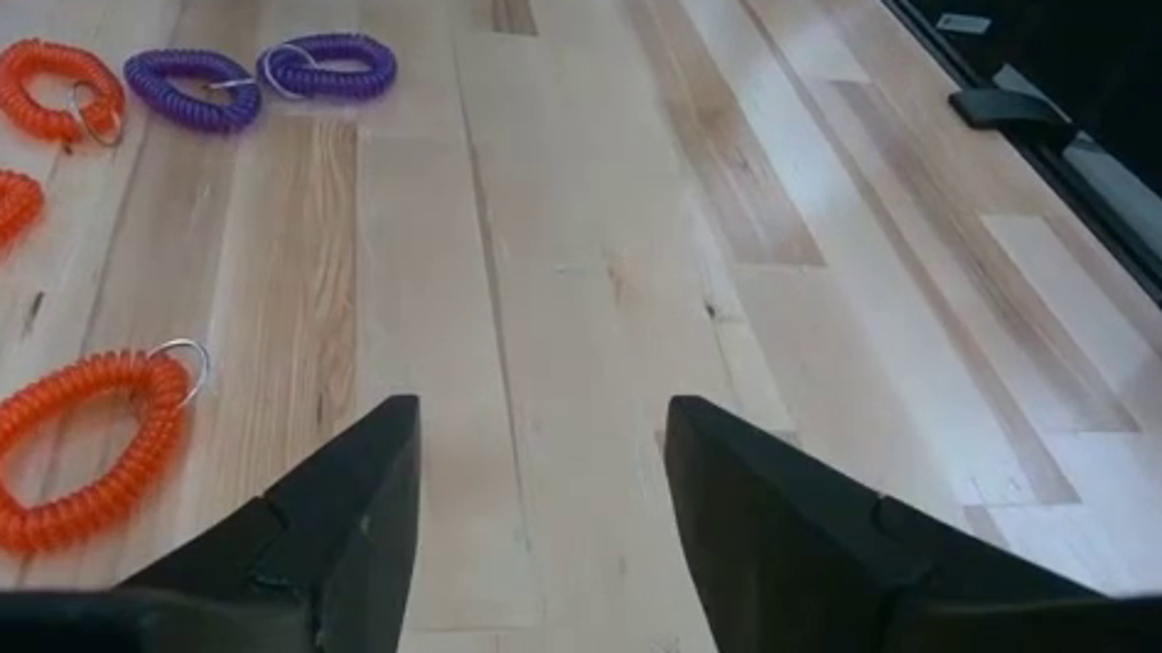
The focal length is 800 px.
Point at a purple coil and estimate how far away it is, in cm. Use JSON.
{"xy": [153, 67], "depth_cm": 31.9}
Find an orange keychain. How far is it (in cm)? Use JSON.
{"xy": [42, 526], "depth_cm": 18.9}
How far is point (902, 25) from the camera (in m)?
0.482
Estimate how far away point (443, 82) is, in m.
0.360
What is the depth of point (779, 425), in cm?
25.3
